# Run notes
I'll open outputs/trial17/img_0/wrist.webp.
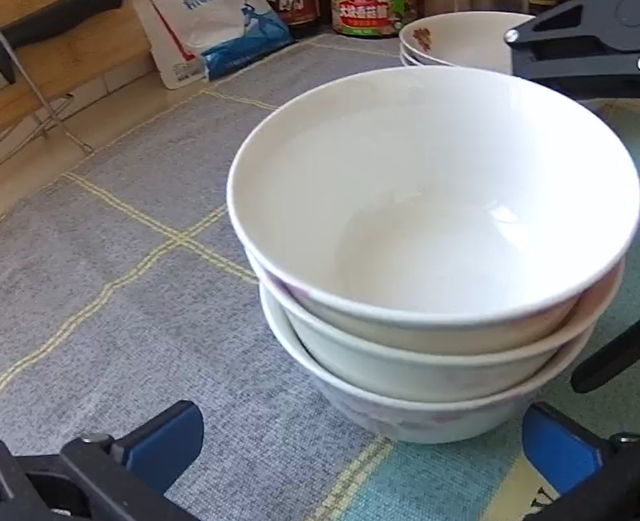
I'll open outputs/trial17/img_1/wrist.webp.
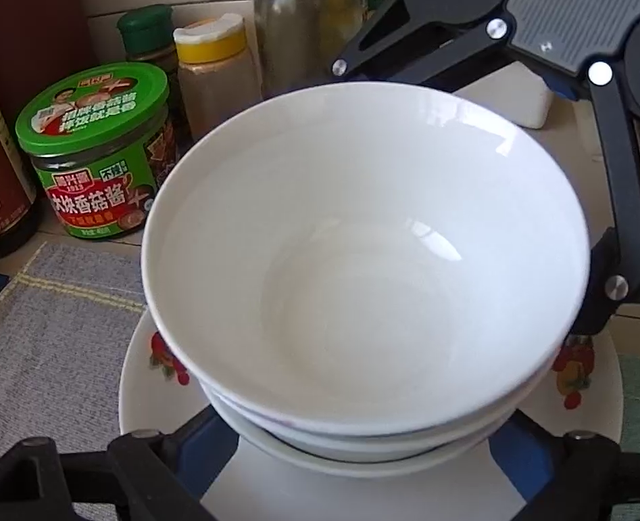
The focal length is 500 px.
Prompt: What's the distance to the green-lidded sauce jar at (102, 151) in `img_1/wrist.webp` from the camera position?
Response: 26.4 centimeters

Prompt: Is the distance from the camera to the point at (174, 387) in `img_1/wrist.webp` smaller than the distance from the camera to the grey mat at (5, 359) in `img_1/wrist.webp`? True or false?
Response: true

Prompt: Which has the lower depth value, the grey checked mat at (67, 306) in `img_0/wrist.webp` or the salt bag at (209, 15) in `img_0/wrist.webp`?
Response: the grey checked mat

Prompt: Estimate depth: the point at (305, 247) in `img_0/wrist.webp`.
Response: 15.7 centimeters

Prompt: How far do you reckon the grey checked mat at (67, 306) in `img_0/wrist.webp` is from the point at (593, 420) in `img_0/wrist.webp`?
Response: 24.8 centimeters

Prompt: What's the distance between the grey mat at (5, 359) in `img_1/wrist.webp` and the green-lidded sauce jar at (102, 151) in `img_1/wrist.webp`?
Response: 13.0 centimeters

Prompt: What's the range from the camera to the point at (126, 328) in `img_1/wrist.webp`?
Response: 25.0 centimeters

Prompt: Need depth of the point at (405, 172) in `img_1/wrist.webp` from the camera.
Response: 15.4 centimeters

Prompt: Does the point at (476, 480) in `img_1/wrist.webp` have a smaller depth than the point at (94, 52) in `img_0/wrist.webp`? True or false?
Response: true

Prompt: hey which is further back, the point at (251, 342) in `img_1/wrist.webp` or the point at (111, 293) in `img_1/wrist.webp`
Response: the point at (111, 293) in `img_1/wrist.webp`

